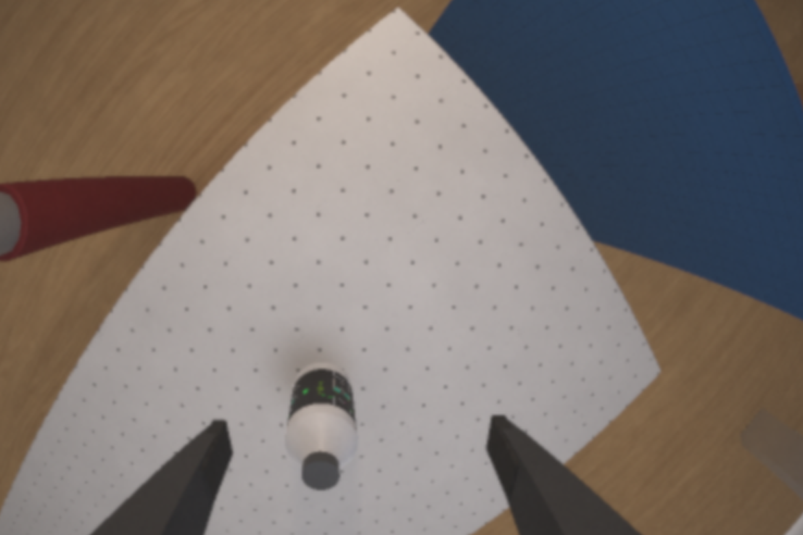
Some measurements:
Based on the wrist camera, what up or down move of the end effector aligns it with point (705,76) in centimeters?
up: 23.3
Point the gripper at point (596,258): going by the camera picture, up or down?
up
Please say if point (705,76) is on the left or right of the tool.
right
